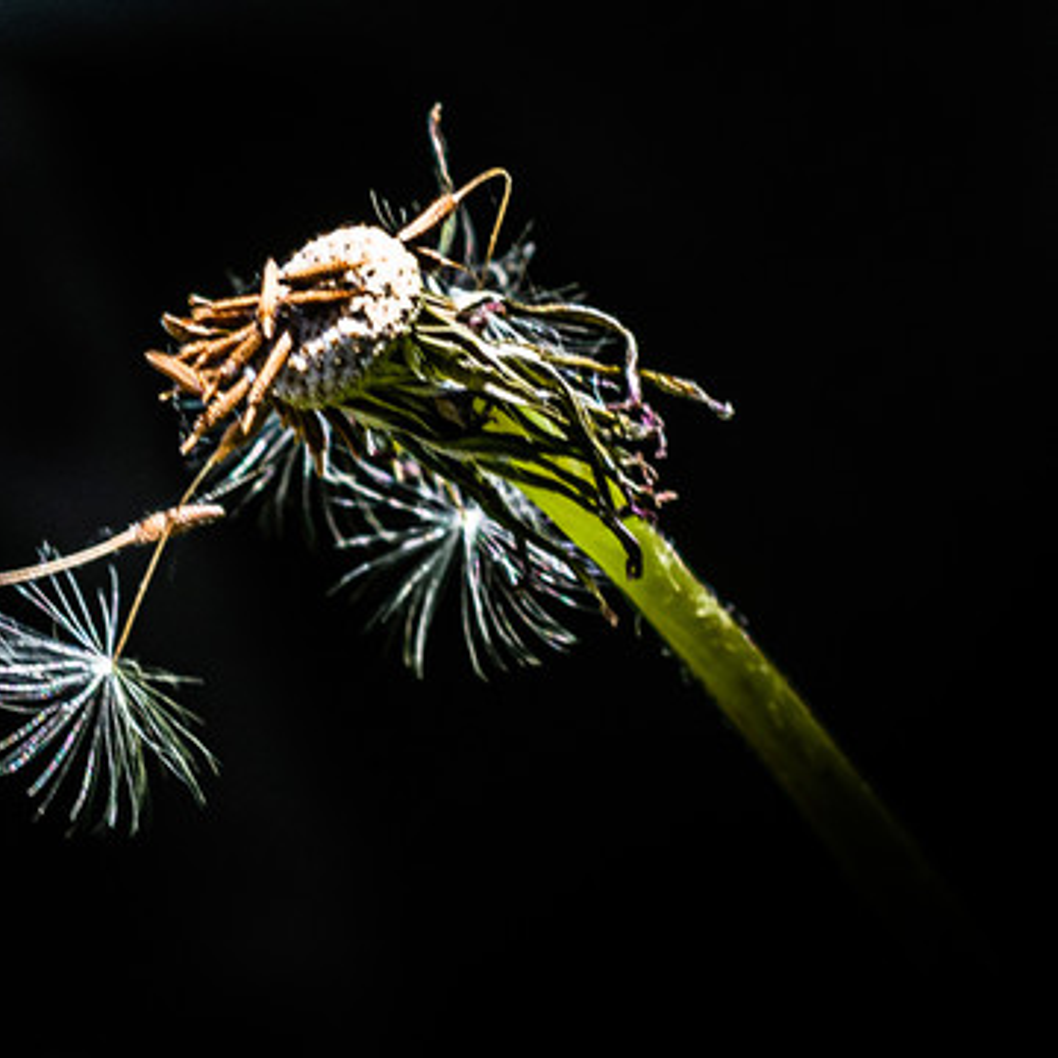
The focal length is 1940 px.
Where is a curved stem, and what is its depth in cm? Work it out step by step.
Pixel: (774, 733)
Endpoints: (527, 486), (962, 950)
Size in pixels = √((962 − 527)² + (950 − 486)²) = 636 px
Actual size ≈ 2.0 cm
Distance from the camera = focal length × actual size ÷ size in pixels = 1940 × 2.0 ÷ 636 = 6.1 cm
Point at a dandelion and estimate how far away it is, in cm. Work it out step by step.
Pixel: (501, 439)
Endpoints: (265, 263), (936, 886)
Size in pixels = √((936 − 265)² + (886 − 263)²) = 916 px
Actual size ≈ 2.7 cm
Distance from the camera = focal length × actual size ÷ size in pixels = 1940 × 2.7 ÷ 916 = 5.7 cm
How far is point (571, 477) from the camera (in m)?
0.057
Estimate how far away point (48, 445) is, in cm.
8.0
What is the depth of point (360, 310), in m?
0.053
